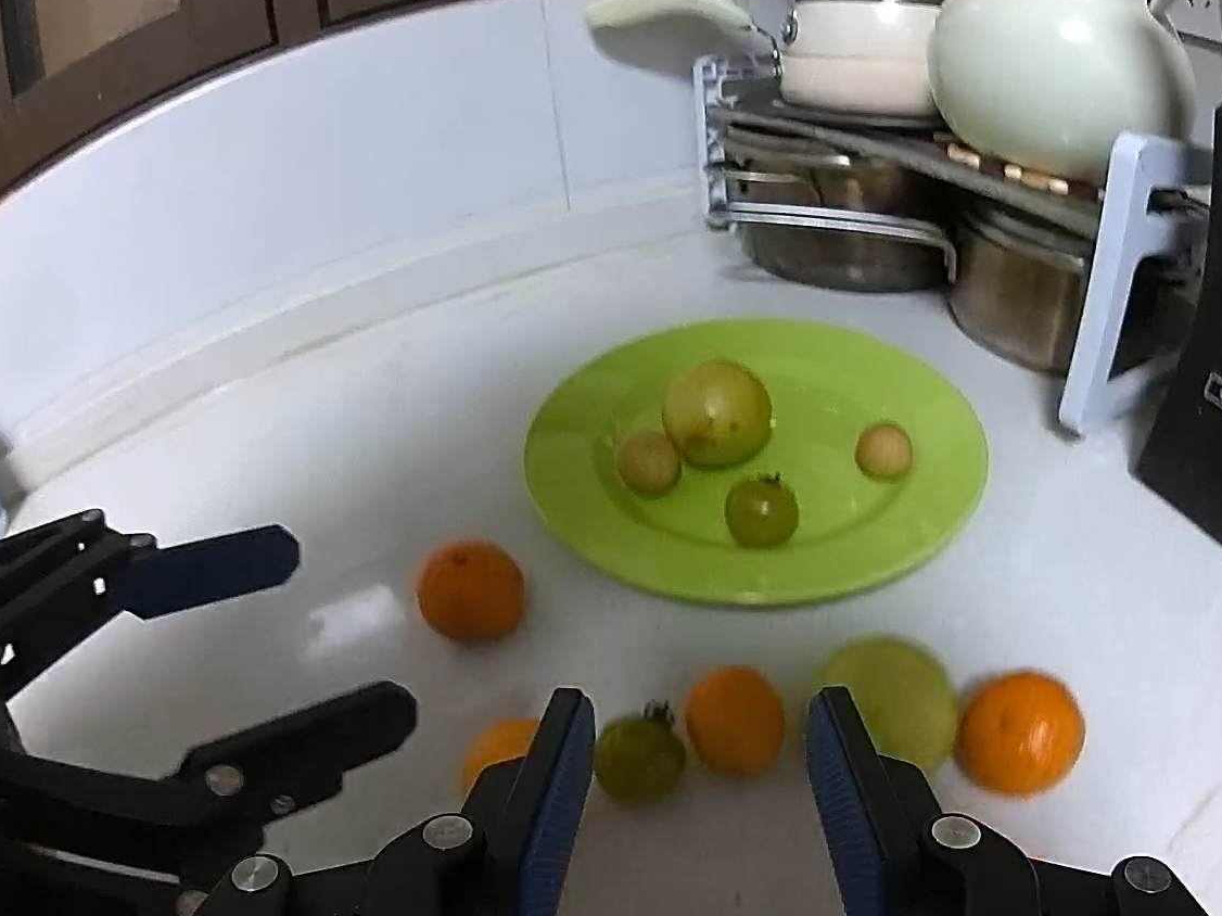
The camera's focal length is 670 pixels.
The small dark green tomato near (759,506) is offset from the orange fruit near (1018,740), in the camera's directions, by 7 centimeters left, 7 centimeters up and 9 centimeters forward.
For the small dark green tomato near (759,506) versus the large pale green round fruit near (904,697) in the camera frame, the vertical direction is up.
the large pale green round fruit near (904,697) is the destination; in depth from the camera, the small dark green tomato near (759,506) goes closer
